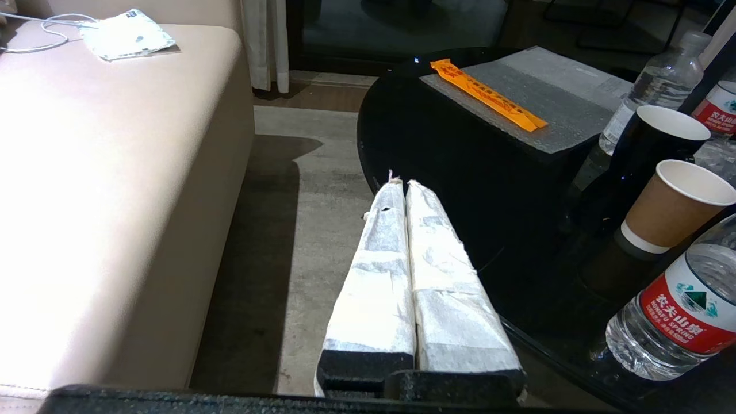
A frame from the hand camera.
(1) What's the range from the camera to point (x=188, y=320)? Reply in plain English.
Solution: In this image, the depth of point (x=188, y=320) is roughly 52.5 centimetres.
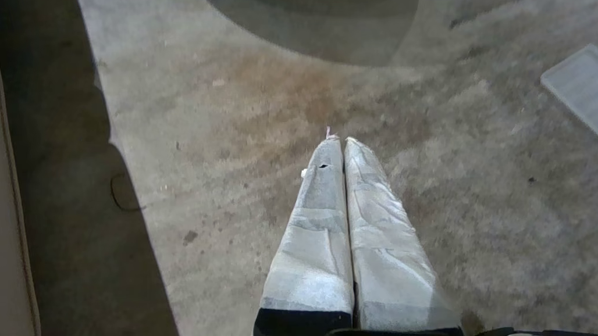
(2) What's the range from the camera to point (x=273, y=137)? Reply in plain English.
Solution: In this image, the depth of point (x=273, y=137) is roughly 78.0 centimetres.
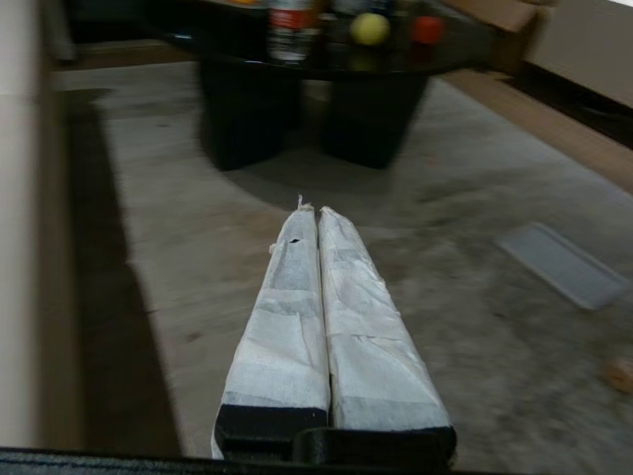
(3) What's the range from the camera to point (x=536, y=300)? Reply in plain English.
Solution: In this image, the depth of point (x=536, y=300) is roughly 107.0 centimetres.
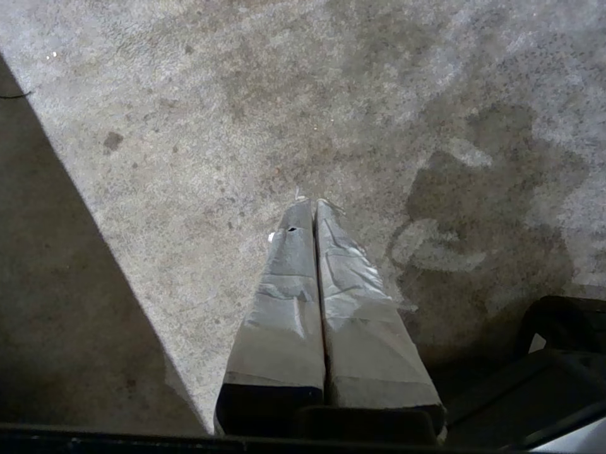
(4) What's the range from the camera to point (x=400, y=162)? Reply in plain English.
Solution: In this image, the depth of point (x=400, y=162) is roughly 48.7 centimetres.
